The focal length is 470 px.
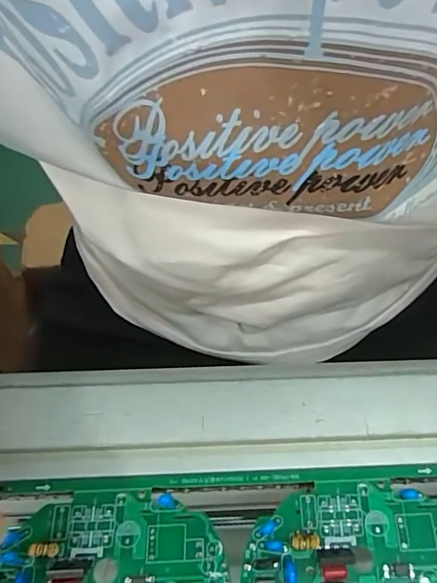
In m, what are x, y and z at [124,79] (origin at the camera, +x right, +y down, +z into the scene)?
(-0.036, -0.081, 0.194)

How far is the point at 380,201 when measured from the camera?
0.757ft

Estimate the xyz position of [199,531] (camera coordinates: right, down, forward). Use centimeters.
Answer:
(-0.8, 10.2, 19.3)

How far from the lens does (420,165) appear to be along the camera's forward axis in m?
0.22

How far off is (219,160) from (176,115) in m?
0.03

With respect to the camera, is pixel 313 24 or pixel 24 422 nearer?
pixel 313 24

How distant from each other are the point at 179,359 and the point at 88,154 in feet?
0.96

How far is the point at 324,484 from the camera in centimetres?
20.0

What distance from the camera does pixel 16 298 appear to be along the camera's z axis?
0.92 metres

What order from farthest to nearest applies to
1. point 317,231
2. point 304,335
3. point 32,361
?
1. point 32,361
2. point 304,335
3. point 317,231

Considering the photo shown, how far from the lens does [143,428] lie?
0.679 ft

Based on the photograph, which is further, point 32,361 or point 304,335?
point 32,361

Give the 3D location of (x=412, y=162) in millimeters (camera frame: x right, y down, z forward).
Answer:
(91, -60, 221)

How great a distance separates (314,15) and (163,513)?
0.20 m

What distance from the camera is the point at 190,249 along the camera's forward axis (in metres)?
0.28

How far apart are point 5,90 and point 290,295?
0.19 metres

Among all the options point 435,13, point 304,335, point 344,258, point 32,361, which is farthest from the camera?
point 32,361

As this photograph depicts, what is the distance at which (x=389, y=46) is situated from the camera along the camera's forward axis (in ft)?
0.56

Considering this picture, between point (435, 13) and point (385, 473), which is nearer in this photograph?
point (435, 13)

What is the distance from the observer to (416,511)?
0.627 ft

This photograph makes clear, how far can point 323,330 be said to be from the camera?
0.35 metres

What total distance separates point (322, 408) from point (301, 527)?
0.168ft

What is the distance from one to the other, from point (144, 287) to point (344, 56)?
0.805 feet
